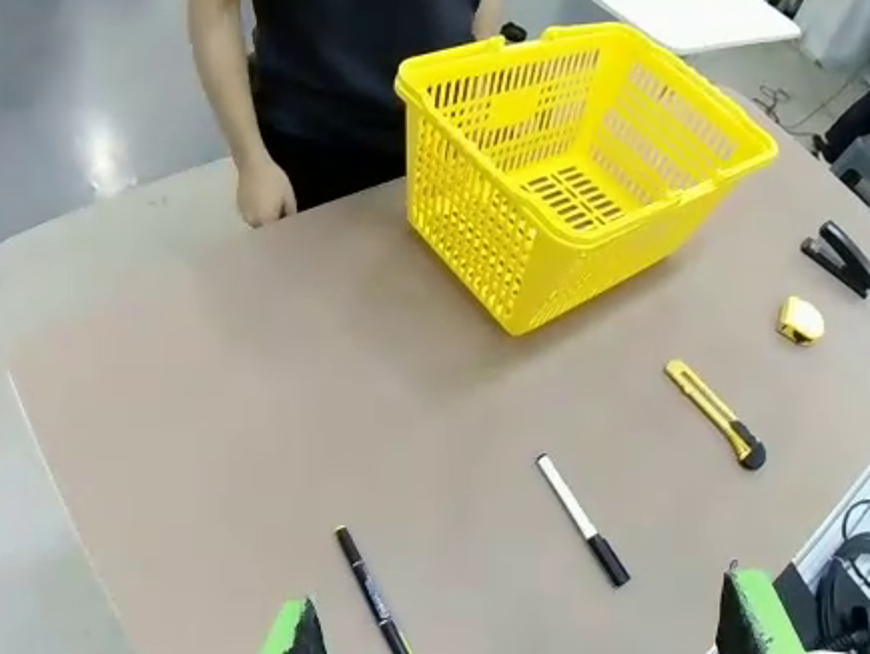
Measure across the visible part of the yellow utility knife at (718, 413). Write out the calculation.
Physical size ≈ 14.6 cm
Edge pixels: (674, 359), (761, 466)
Size in the image = √((761 − 674)² + (466 − 359)²) = 138 px
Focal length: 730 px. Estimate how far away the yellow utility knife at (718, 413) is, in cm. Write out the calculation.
Depth = focal length × physical size / size in the image = 730 × 14.6 / 138 = 77.2 cm
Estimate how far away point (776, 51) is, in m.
3.553
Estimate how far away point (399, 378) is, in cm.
66.8
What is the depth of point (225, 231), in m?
1.846
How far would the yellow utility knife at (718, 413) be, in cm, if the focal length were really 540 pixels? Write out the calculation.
Depth = focal length × physical size / size in the image = 540 × 14.6 / 138 = 57.1 cm
